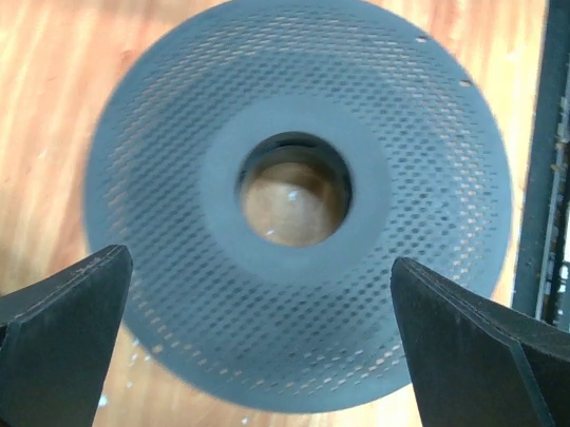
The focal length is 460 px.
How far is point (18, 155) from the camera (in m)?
0.29
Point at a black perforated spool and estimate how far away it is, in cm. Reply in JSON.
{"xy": [258, 315], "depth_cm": 20.3}
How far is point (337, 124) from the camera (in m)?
0.21
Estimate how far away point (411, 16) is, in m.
0.29
